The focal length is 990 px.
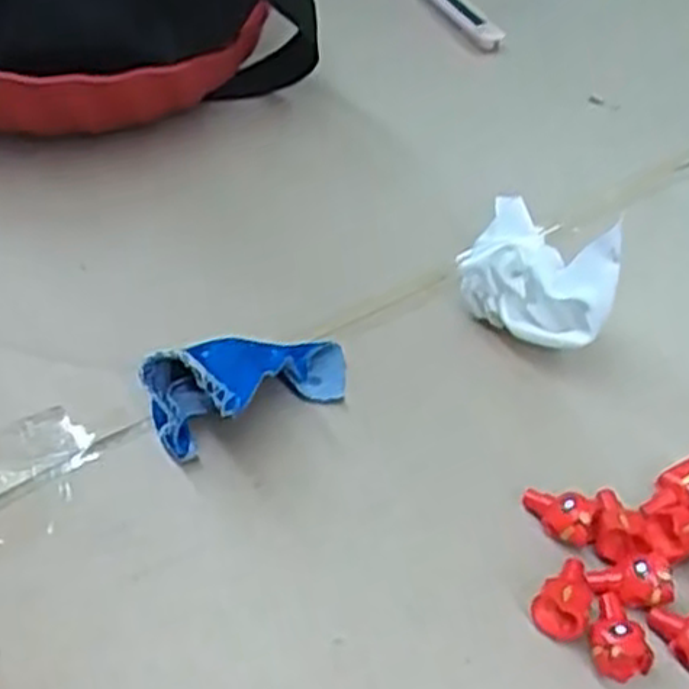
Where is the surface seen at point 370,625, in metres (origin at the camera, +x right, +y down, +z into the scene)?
(0.008, 0.087, 0.305)

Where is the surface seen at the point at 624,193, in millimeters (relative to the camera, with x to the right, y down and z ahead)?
(129, -70, 454)

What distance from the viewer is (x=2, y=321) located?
41.0 cm

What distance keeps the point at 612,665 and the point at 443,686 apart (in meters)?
0.050

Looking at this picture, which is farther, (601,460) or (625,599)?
(601,460)

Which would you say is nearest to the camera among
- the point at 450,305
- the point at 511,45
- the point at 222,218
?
the point at 450,305

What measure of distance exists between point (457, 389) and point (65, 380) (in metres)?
0.151

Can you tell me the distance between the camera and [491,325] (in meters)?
0.392

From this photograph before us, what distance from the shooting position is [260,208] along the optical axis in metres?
0.466

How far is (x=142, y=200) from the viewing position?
1.521ft

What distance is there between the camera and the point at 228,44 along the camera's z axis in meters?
0.492

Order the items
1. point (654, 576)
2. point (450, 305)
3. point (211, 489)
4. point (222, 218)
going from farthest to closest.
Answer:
point (222, 218), point (450, 305), point (211, 489), point (654, 576)

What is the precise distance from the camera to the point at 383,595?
1.025ft

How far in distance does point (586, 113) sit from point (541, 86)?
32 millimetres

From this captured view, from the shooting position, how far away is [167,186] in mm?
473

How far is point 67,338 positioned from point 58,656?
0.455ft

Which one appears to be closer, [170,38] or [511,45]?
[170,38]

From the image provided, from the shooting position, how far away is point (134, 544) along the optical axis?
0.331m

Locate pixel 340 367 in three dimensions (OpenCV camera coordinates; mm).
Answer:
(-2, 9, 380)

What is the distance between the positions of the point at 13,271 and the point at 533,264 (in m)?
0.226

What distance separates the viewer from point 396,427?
0.362 meters

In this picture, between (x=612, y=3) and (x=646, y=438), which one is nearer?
(x=646, y=438)

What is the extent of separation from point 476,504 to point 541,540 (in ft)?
0.088
